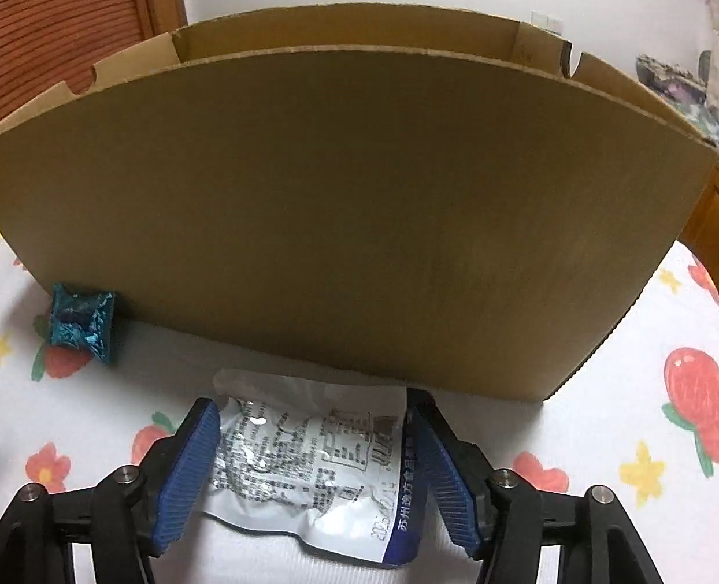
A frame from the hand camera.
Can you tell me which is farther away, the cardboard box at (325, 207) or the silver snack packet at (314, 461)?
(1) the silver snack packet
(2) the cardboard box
1
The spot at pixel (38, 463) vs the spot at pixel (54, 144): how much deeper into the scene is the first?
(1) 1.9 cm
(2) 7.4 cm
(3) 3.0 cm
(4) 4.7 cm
3
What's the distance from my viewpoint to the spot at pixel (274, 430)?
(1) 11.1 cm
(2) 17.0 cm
1
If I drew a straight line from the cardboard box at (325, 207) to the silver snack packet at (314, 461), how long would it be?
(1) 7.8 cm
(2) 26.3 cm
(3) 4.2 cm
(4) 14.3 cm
1
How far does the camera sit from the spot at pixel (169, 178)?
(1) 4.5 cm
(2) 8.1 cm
2
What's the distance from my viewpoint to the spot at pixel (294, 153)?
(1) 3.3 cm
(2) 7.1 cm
2
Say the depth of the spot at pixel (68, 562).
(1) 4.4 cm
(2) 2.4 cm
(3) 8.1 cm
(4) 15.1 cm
1
